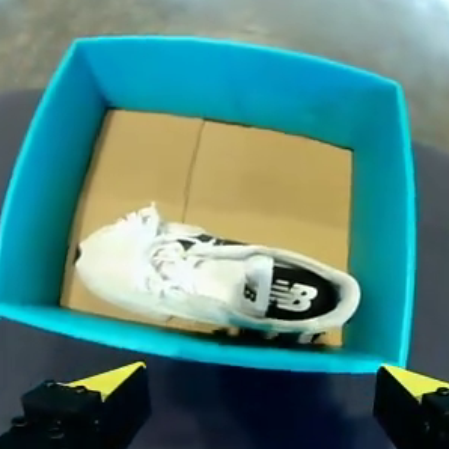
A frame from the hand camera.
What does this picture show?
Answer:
A white New Balance sneaker lies on its own in a blue open-topped bin lined with brown cardboard, with yellow-and-black gripper fingers at the bottom edge of the view.
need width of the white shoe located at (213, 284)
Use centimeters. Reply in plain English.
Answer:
That'd be about 8.0 cm.
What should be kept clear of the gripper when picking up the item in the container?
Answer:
The loose laces
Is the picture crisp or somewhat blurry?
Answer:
Somewhat blurry
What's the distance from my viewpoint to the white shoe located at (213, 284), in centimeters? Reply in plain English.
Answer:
I'd estimate 26.3 cm.
